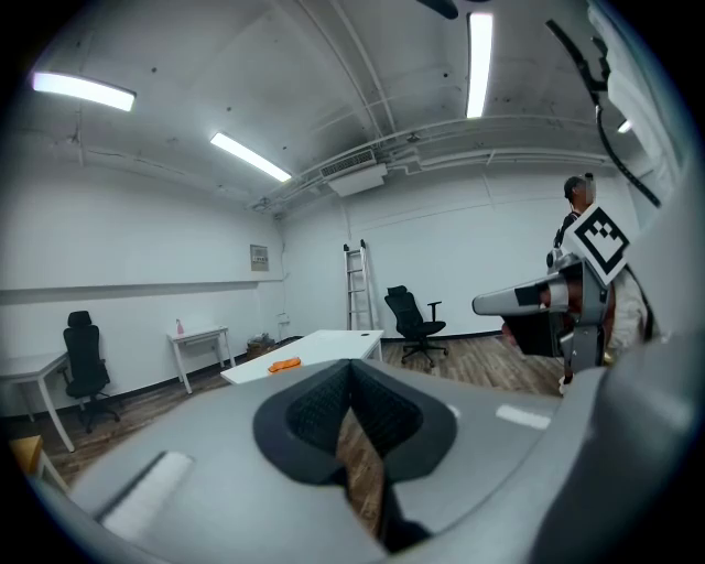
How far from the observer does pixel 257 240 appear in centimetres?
280.3

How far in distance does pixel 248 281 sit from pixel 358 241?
2.004m

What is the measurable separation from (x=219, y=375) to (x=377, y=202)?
3.502 meters

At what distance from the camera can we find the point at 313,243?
9.909 ft

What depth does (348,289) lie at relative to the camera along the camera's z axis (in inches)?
103.18

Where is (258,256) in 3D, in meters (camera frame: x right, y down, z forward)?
(-1.612, -0.470, 2.804)

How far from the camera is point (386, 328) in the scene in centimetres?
251.5

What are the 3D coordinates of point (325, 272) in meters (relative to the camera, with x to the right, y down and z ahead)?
(-0.371, -0.161, 2.914)

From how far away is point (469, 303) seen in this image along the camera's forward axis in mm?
2008

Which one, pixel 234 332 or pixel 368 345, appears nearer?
pixel 368 345

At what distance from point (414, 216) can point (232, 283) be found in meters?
3.055

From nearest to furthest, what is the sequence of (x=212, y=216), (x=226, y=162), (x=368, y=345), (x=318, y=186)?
(x=368, y=345) → (x=226, y=162) → (x=212, y=216) → (x=318, y=186)

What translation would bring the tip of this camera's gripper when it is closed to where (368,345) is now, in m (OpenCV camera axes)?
(0.114, 0.298, 0.759)

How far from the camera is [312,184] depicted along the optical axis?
2483mm

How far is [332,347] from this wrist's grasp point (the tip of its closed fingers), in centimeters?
86.8

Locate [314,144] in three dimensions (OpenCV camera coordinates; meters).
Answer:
(-0.452, -1.953, 1.935)

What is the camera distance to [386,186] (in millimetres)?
2471

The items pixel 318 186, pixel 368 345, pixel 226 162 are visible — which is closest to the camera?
pixel 368 345

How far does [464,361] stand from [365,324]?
152.8cm

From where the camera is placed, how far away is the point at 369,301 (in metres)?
2.432

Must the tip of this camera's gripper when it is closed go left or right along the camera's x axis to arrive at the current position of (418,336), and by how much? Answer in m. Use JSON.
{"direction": "right", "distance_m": 0.801}

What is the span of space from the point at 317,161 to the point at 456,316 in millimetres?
3189

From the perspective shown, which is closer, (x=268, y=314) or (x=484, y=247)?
(x=484, y=247)

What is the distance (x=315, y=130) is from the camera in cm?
167.6

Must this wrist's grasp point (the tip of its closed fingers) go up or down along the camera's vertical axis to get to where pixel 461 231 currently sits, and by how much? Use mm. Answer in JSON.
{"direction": "up", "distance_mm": 770}

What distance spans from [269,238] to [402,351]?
3084 mm
